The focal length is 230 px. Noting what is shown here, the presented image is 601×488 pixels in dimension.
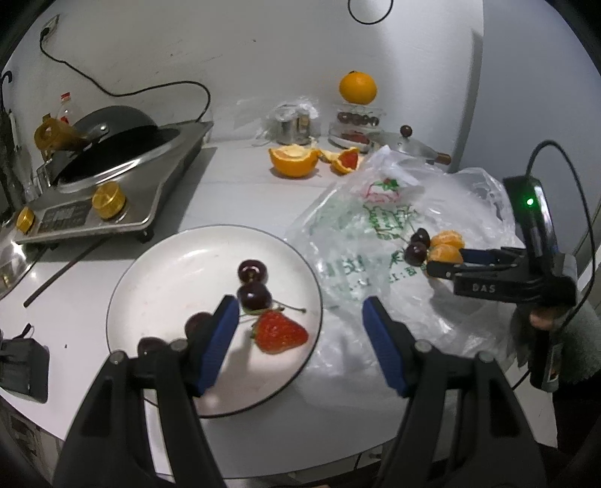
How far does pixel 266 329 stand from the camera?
5.79 inches

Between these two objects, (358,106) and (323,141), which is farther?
(323,141)

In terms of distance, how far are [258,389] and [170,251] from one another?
160mm

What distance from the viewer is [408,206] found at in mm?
319

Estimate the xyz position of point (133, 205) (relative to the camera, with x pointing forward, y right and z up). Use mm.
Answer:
(195, -175, 38)

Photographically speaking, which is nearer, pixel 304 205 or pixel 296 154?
pixel 304 205

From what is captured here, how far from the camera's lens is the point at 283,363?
148mm

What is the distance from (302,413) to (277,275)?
0.125m

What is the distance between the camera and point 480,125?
1.500ft

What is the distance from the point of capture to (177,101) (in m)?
0.480

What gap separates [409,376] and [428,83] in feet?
2.981

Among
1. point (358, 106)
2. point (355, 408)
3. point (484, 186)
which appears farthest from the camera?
point (358, 106)

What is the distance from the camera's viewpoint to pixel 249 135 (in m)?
0.608

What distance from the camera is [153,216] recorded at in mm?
198

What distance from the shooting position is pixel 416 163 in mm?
262

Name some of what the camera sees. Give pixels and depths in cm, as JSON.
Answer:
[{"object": "whole orange", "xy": [358, 88], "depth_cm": 44.7}, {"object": "strawberry", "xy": [280, 332], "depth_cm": 14.7}, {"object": "dark wok", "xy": [109, 158], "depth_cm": 25.4}, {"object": "pot lid", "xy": [413, 148], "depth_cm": 43.4}, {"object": "white plate", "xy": [158, 278], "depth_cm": 19.6}]

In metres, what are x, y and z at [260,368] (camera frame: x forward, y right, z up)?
(0.148, -0.027, -0.092)

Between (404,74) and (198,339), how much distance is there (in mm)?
854
